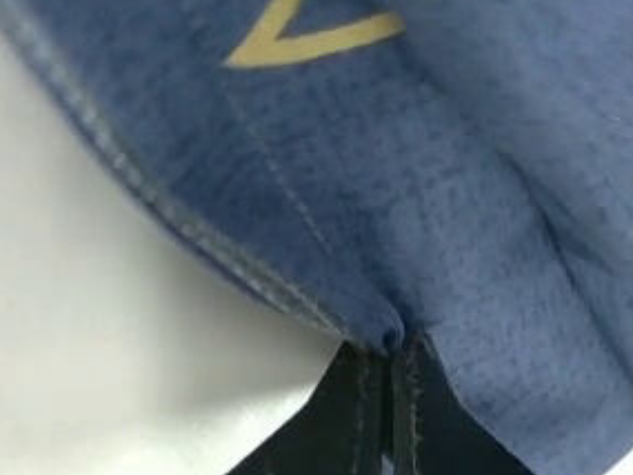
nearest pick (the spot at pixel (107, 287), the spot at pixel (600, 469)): spot at pixel (107, 287)
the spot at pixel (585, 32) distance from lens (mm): 112
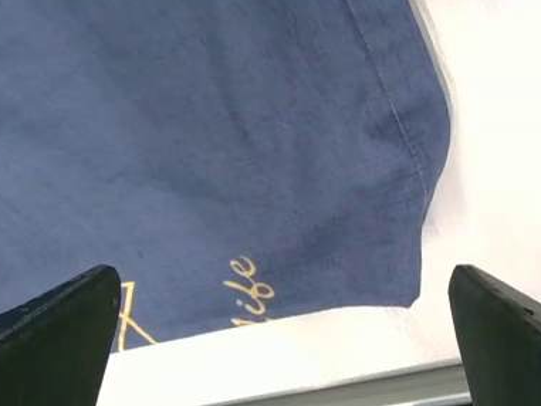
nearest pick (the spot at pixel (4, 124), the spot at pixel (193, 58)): spot at pixel (193, 58)
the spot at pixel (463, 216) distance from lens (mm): 256
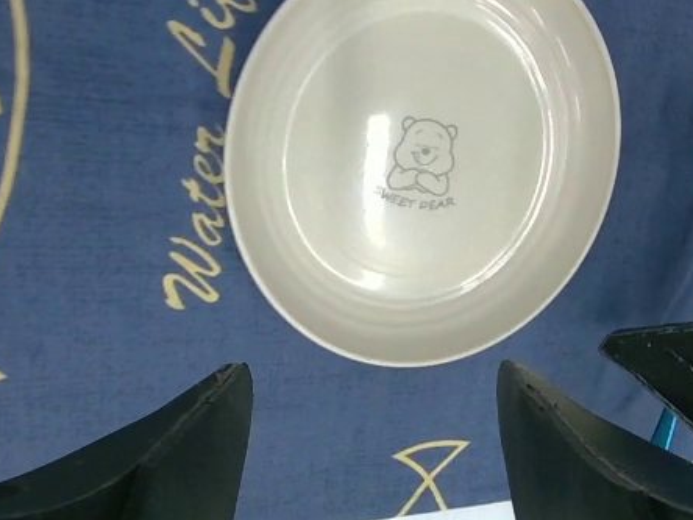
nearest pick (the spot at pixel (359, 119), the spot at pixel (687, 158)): spot at pixel (359, 119)
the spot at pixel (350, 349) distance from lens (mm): 299
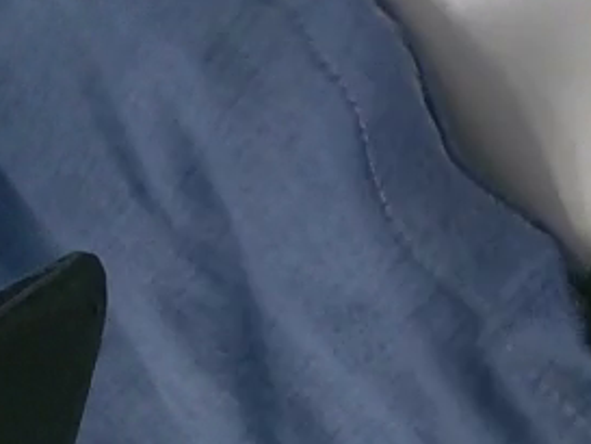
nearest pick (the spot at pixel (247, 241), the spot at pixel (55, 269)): spot at pixel (55, 269)
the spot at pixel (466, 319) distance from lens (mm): 159
